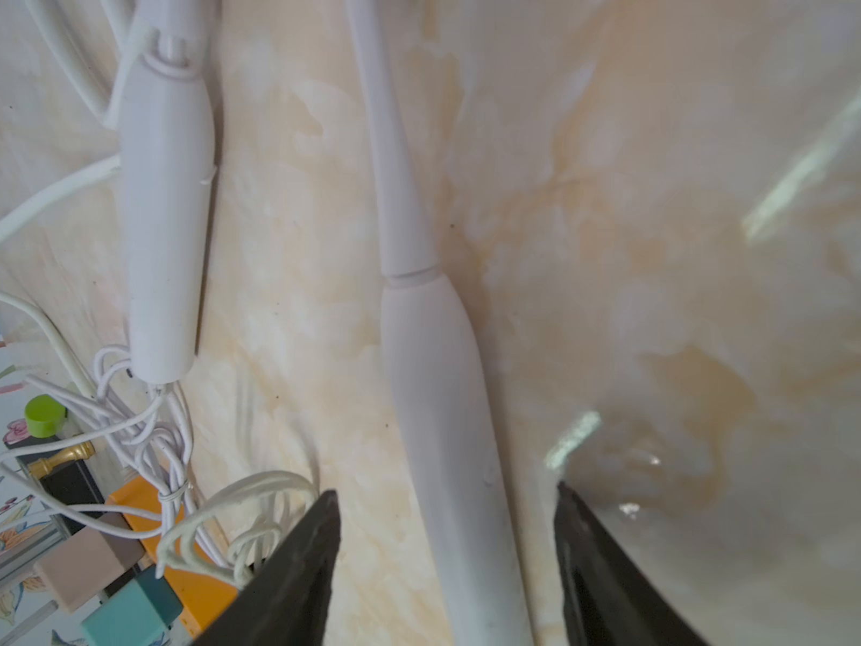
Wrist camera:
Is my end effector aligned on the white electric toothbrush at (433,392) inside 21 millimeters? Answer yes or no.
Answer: no
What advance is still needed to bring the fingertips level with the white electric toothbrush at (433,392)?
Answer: 6 millimeters
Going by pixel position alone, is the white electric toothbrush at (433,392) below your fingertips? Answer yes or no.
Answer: no
